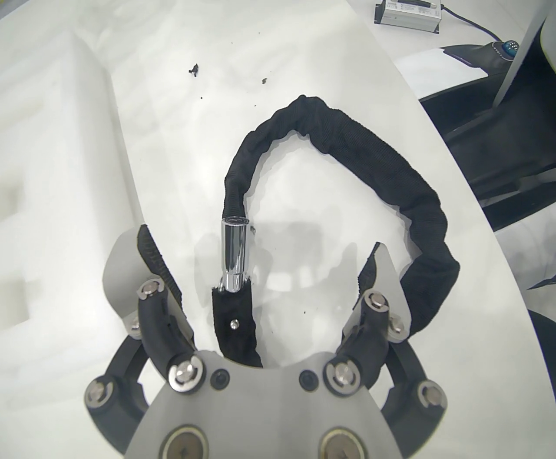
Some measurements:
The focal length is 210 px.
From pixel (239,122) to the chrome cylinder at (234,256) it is 0.134 meters.
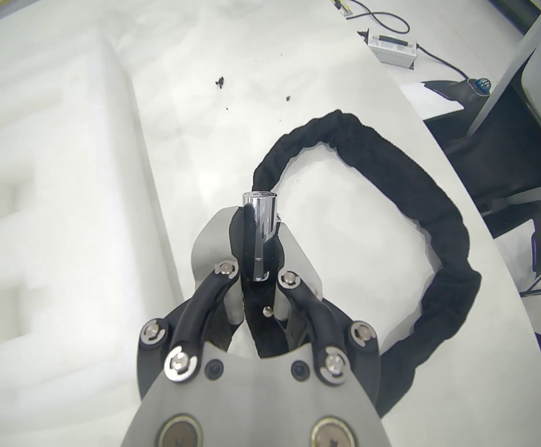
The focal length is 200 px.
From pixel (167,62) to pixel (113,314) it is 0.262 meters.
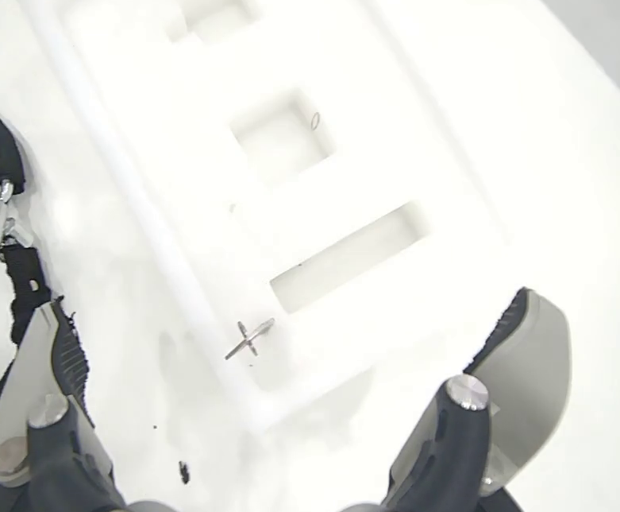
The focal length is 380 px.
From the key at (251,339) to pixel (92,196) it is 0.148 meters.
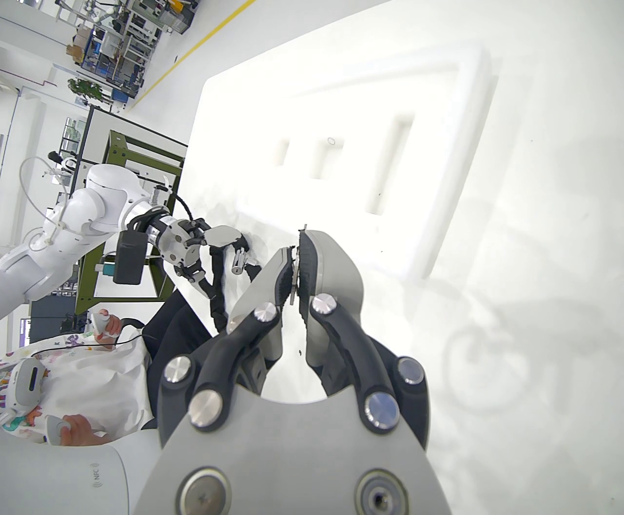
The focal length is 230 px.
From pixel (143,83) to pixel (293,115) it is 6.142 meters.
